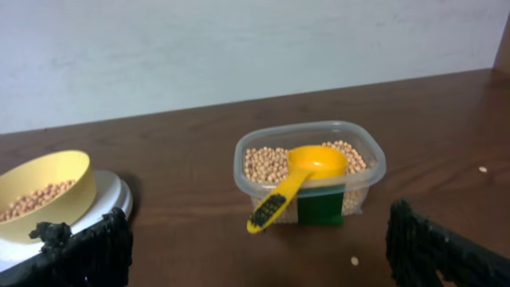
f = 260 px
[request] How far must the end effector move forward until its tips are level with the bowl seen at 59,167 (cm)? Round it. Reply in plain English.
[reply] In the pointing direction, the distance still to close between the jaws and the bowl seen at 59,167 is 22 cm.
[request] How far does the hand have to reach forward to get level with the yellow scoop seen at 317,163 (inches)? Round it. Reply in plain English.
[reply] The gripper's remaining advance to be level with the yellow scoop seen at 317,163 is 7 in.
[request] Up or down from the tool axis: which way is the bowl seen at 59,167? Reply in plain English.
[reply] In the tool frame, pointing straight at the bowl seen at 59,167 requires the gripper to move down.
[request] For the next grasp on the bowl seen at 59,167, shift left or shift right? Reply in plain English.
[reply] In this image, the bowl seen at 59,167 sits on the gripper's left.
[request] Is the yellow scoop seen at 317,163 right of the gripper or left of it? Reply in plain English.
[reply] To bring the tool in line with the yellow scoop seen at 317,163, nudge it right.
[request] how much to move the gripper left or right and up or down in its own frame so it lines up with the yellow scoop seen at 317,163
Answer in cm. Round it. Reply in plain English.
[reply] The alignment correction needed for the yellow scoop seen at 317,163 in gripper coordinates is 7 cm right and 7 cm down.
